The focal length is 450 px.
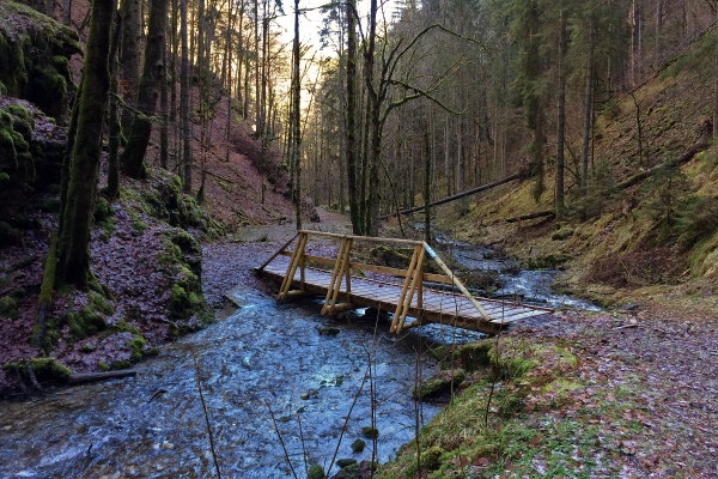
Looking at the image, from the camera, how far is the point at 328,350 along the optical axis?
791 cm

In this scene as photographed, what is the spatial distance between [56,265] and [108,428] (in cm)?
356

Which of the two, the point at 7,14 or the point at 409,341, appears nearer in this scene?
the point at 409,341

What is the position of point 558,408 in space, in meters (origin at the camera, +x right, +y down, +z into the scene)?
(1.81, 1.54, 4.09)

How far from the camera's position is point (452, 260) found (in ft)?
43.9

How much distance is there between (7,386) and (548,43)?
83.4ft

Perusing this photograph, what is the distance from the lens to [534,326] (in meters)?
6.96

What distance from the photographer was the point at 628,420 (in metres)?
3.75

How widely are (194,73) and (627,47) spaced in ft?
100

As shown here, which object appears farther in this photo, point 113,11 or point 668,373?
point 113,11

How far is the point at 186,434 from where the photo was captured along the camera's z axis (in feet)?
16.0

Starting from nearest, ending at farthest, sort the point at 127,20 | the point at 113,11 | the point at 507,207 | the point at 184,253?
1. the point at 113,11
2. the point at 184,253
3. the point at 127,20
4. the point at 507,207

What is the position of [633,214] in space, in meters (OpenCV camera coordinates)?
(7.80, -0.70, 12.81)

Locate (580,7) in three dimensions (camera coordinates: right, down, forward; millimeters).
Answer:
(9894, -10320, 20094)

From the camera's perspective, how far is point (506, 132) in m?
35.3

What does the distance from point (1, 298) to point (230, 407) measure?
3967 mm

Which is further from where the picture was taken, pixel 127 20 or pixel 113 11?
pixel 127 20

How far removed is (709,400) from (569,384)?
118 cm

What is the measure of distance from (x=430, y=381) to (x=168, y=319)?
16.6ft

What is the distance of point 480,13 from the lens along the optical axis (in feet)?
127

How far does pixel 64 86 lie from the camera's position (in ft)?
37.2

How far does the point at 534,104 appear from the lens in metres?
24.4

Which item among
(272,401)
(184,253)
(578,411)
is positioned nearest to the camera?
(578,411)
